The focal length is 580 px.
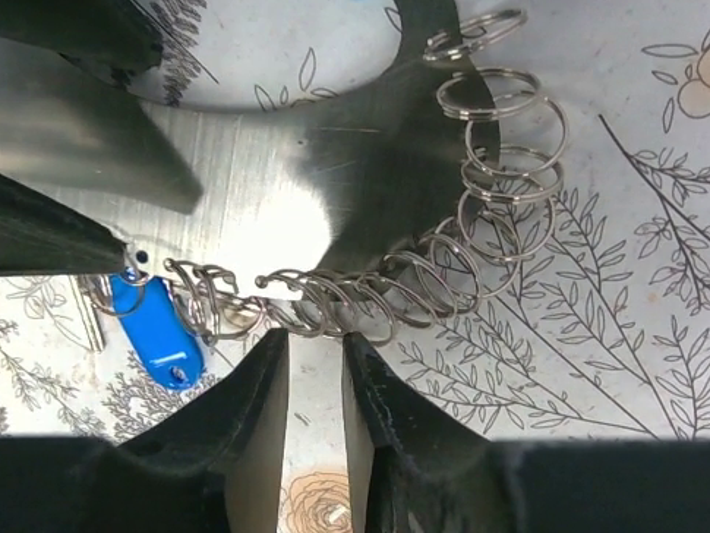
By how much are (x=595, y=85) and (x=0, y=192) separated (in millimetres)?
126

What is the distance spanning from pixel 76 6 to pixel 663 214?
14.9 centimetres

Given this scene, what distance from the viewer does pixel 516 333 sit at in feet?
0.504

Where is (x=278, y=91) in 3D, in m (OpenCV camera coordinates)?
(-0.020, -0.046, 0.151)

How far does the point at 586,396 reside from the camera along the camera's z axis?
15.4cm

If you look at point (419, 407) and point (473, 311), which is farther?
point (473, 311)

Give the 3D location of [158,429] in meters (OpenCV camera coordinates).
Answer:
(-0.029, 0.024, 0.082)

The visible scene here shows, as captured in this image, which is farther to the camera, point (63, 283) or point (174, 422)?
point (63, 283)

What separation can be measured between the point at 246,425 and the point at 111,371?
129 mm

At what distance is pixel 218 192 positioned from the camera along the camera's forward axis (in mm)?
162

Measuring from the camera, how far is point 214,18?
5.88 inches

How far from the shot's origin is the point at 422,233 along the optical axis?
151 mm

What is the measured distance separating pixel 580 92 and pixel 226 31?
0.090 m

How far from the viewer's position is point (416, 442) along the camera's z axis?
78 mm

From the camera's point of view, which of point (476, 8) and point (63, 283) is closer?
point (476, 8)

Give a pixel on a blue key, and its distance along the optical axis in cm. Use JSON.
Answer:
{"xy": [158, 334], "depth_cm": 17.8}

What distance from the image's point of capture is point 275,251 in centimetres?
16.2

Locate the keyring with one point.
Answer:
(198,299)

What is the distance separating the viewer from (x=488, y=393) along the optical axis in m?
0.160
